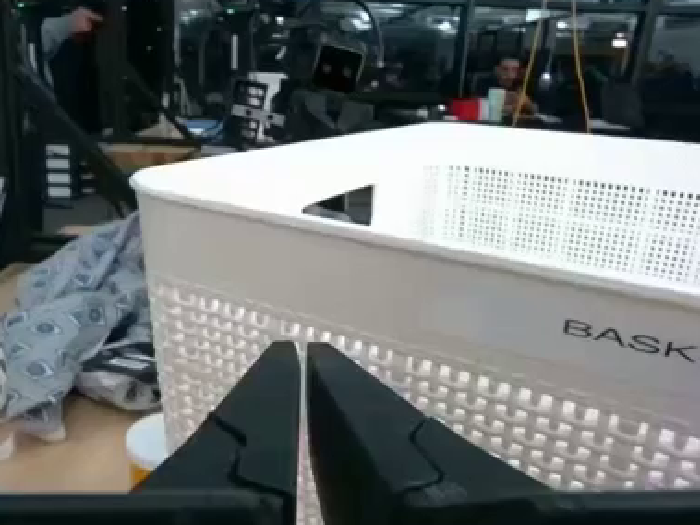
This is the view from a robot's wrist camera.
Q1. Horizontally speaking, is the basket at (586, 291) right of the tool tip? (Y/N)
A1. Y

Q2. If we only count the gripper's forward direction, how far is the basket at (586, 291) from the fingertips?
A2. 2.8 cm.

